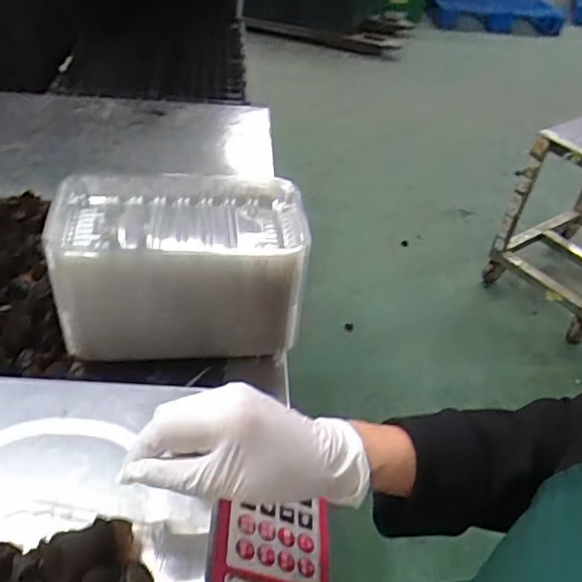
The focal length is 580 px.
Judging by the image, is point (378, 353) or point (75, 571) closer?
point (75, 571)

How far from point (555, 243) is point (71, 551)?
2295 mm

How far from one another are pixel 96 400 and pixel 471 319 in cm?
175.6

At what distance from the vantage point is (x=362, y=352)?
1.880m

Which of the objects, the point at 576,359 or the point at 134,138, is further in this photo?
the point at 576,359

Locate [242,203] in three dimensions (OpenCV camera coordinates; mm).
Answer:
(-52, -94, 631)

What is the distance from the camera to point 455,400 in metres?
1.894

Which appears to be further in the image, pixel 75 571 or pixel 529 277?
pixel 529 277

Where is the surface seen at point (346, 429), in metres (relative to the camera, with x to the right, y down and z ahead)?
(0.034, 0.084, 0.355)

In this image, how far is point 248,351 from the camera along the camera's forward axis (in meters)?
0.628

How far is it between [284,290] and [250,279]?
4.0 centimetres

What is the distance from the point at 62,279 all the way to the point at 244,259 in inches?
6.47

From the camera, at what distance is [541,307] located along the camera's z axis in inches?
77.51

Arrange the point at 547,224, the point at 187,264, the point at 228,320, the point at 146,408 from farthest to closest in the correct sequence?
the point at 547,224
the point at 228,320
the point at 187,264
the point at 146,408

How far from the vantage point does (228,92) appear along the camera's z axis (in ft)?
4.906

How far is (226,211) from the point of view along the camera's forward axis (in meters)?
0.635

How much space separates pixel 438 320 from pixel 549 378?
40.5 cm

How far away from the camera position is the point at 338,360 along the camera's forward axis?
1.849m

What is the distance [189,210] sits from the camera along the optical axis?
0.626 meters

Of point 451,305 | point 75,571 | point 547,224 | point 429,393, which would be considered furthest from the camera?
point 547,224

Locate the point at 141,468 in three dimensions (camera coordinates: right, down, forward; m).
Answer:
(-0.083, 0.098, 0.324)

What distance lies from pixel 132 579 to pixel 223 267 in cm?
28.7

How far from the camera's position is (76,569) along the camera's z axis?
12.85 inches
